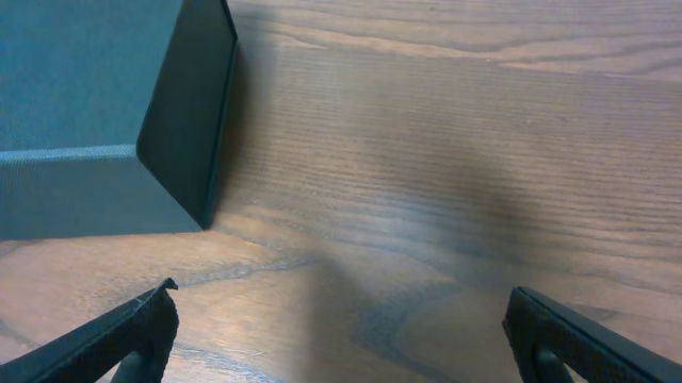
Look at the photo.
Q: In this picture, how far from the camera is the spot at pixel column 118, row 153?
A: About 13.7 cm.
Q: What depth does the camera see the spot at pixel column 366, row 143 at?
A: About 23.7 cm.
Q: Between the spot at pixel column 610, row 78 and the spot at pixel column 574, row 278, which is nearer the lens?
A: The spot at pixel column 574, row 278.
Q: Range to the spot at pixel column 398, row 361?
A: About 16.9 cm.
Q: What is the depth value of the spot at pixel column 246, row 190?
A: About 22.1 cm.
